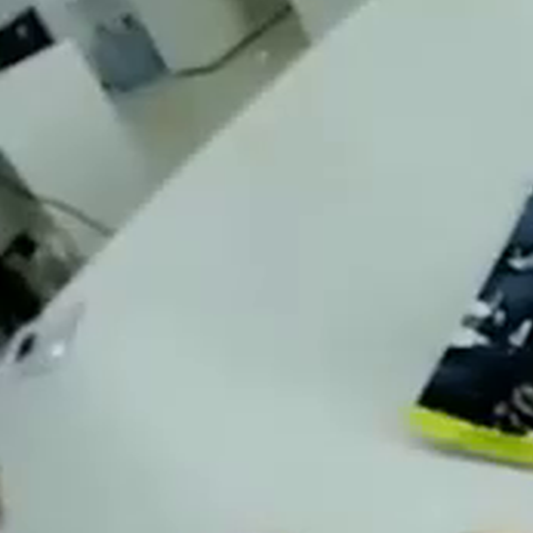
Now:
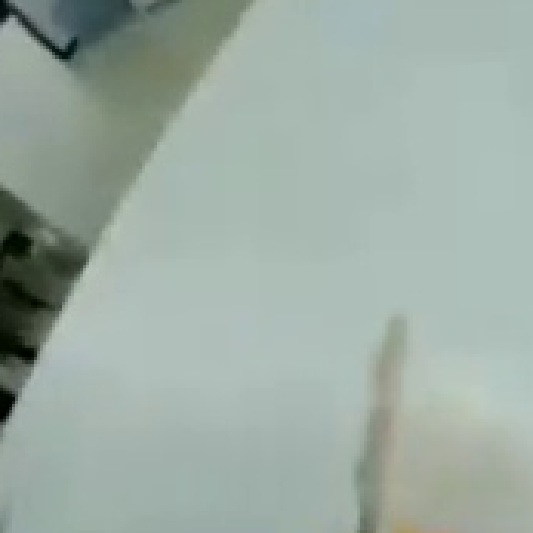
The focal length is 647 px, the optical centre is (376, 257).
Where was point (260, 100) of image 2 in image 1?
[320, 93]
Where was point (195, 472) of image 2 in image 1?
[258, 249]
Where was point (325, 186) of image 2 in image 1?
[360, 128]
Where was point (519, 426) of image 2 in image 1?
[453, 206]
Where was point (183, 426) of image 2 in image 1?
[251, 232]
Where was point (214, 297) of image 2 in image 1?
[280, 178]
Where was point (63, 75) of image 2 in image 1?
[100, 105]
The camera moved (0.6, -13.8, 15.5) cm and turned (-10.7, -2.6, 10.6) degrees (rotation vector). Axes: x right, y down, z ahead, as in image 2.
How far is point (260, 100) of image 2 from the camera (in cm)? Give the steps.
In image 1: (320, 93)
Lens distortion: too large to triangulate
Depth by eye ≈ 34.1 cm
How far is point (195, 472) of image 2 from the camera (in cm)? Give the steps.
In image 1: (258, 249)
Lens distortion: too large to triangulate
Depth by eye ≈ 21.3 cm
